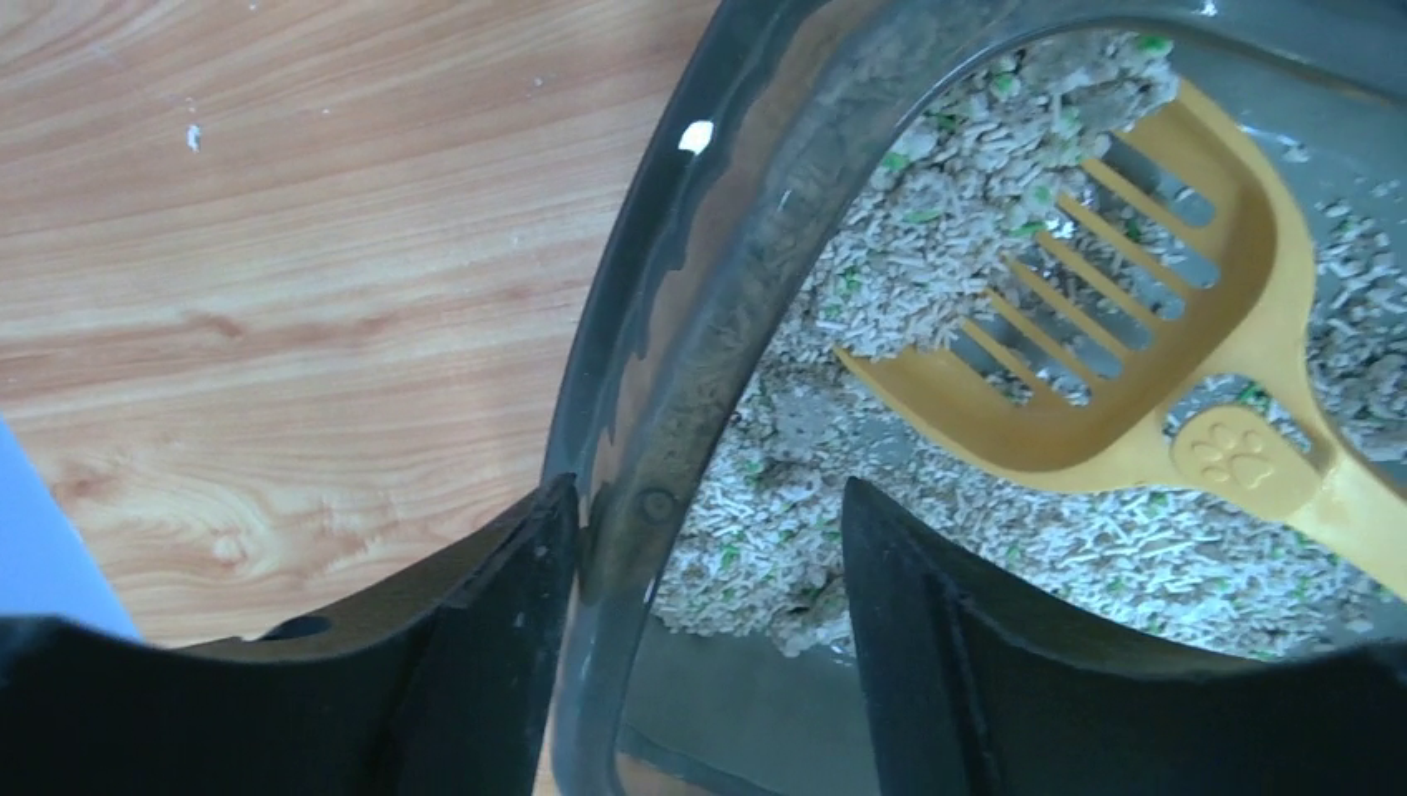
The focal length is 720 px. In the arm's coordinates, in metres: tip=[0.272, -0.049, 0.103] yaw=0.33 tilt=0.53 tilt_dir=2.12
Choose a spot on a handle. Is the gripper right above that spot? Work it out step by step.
Handle: pixel (1336, 501)
Spot straight below the gripper: (709, 488)
Offset right in the picture ≈ 0.138 m
Offset up in the picture ≈ -0.005 m
Picture right, in the arm's axes = (cos(yaw), sin(yaw)) = (cos(0.33), sin(0.33)) = (0.946, 0.324)
Picture up, in the arm's axes = (-sin(yaw), cos(yaw)) = (-0.324, 0.946)
Move = offset right × picture right + offset up × picture up = 0.138 × (0.946, 0.324) + (-0.005) × (-0.324, 0.946) = (0.132, 0.040) m
Target = tip + move = (0.272, -0.049) + (0.132, 0.040) = (0.404, -0.009) m
Distance to move = √(0.132² + 0.040²) = 0.138 m
Lined up (within 0.02 m)? 0.138 ≥ 0.02, so no
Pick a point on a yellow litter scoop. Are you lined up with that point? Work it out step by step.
Yellow litter scoop: pixel (1047, 443)
Spot straight below the gripper: (709, 488)
Offset right in the picture ≈ 0.088 m
Offset up in the picture ≈ -0.011 m (as if seen from straight overhead; perspective puts the point's pixel above the landing spot)
Picture right, in the arm's axes = (cos(yaw), sin(yaw)) = (cos(0.33), sin(0.33)) = (0.946, 0.324)
Picture up, in the arm's axes = (-sin(yaw), cos(yaw)) = (-0.324, 0.946)
Move = offset right × picture right + offset up × picture up = 0.088 × (0.946, 0.324) + (-0.011) × (-0.324, 0.946) = (0.087, 0.018) m
Target = tip + move = (0.272, -0.049) + (0.087, 0.018) = (0.359, -0.031) m
Distance to move = √(0.087² + 0.018²) = 0.089 m
Lined up (within 0.02 m)? 0.089 ≥ 0.02, so no
